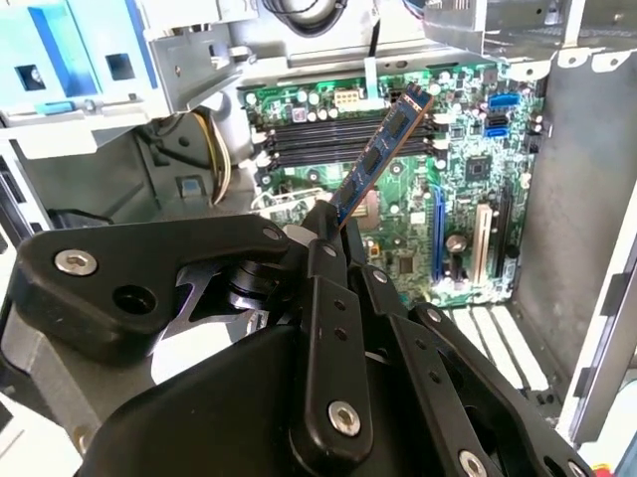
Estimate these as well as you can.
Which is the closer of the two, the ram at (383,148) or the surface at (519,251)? ram at (383,148)
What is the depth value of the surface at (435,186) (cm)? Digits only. 34.6
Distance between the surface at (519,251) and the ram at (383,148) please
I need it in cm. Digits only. 29.4
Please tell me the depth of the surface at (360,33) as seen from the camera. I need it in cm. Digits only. 31.0
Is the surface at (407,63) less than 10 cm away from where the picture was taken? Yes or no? no
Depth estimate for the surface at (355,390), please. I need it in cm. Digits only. 7.0
